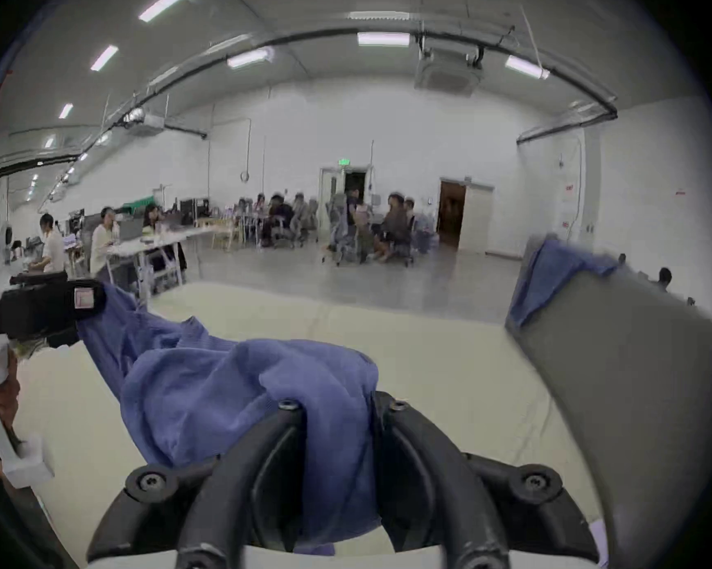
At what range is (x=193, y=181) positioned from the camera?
22.923 feet

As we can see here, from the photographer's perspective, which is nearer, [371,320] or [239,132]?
[371,320]

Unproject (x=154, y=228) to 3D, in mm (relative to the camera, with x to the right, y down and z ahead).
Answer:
(-2193, -649, 1865)

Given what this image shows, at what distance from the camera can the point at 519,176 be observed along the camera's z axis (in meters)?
5.489

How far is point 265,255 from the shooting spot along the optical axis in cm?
418.5

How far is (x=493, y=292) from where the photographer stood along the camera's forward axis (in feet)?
10.729

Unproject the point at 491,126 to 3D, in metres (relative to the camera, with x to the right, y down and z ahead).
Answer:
(4.067, -4.700, 5.147)

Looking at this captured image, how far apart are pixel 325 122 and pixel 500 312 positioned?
6.740 m

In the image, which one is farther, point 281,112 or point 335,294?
point 281,112

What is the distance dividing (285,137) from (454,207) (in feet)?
18.264

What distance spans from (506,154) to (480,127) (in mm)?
1117

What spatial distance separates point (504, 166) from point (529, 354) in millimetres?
7112

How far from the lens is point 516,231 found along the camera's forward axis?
6.074m

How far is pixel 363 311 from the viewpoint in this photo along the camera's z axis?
113.5 cm

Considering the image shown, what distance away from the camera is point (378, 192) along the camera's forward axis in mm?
6423

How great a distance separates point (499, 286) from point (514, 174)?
14.769 feet

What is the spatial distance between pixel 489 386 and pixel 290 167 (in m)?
7.482

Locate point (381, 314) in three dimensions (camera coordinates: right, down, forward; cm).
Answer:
(12.6, 14.7, 112.0)

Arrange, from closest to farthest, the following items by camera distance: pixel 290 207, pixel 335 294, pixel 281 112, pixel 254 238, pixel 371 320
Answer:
pixel 371 320
pixel 335 294
pixel 290 207
pixel 254 238
pixel 281 112

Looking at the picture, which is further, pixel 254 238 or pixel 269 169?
pixel 269 169

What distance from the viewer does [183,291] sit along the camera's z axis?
115.6 cm

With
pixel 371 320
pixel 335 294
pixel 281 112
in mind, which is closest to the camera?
pixel 371 320

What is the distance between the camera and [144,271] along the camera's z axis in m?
1.243
